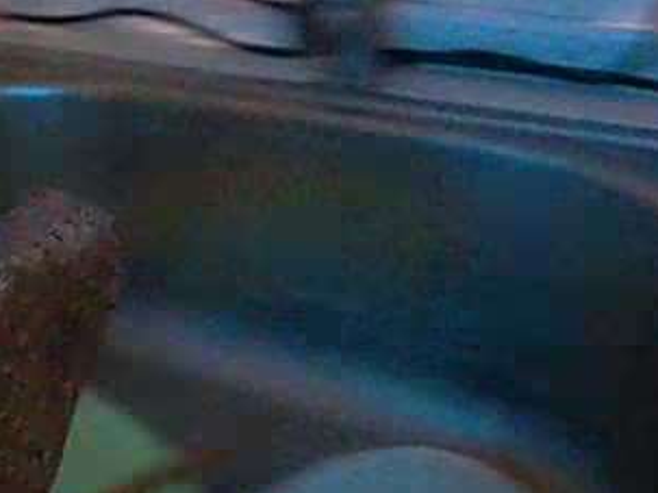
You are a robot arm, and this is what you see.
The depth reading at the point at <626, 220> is 15.1 inches.
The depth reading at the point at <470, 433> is 18.2 inches.
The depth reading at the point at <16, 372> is 3.0 inches.
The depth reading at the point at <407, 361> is 18.9 inches.
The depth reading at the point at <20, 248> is 3.2 inches.
